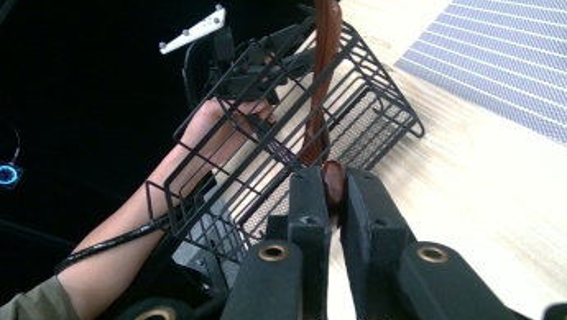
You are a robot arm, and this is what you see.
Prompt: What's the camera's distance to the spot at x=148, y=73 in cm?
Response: 113.4

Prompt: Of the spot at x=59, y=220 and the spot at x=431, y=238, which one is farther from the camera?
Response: spot at x=59, y=220

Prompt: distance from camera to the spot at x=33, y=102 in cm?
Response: 106.5

